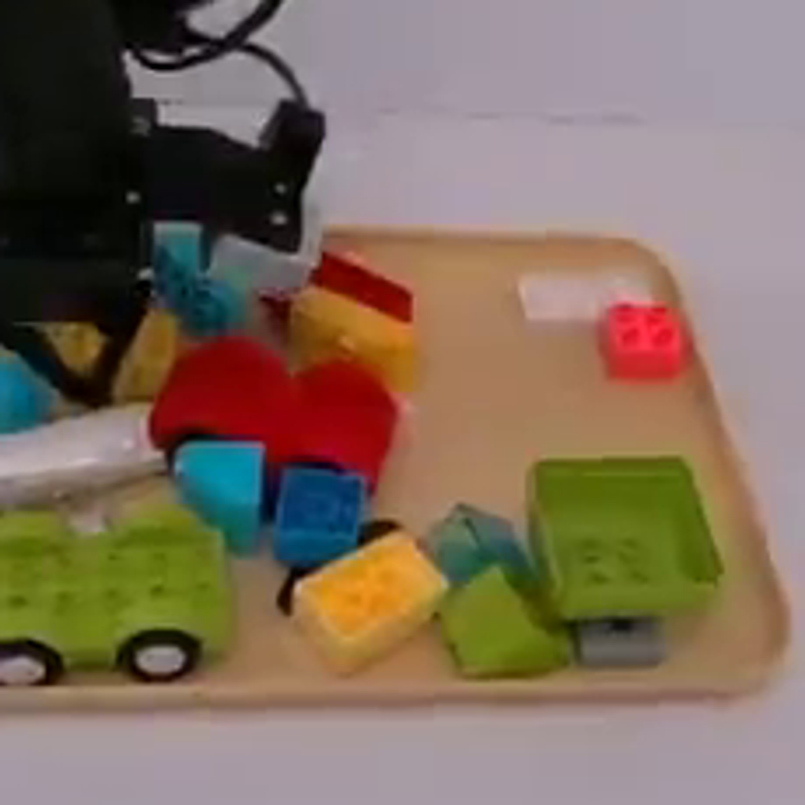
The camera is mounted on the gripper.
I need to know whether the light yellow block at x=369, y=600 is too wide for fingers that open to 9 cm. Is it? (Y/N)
N
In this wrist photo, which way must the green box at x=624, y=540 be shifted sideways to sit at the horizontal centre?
left
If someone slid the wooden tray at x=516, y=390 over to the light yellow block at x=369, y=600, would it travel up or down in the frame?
down
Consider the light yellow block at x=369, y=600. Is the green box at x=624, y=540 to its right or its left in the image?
right
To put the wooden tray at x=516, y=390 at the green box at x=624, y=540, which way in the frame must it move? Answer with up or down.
down
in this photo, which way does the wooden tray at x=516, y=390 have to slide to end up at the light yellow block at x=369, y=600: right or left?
left
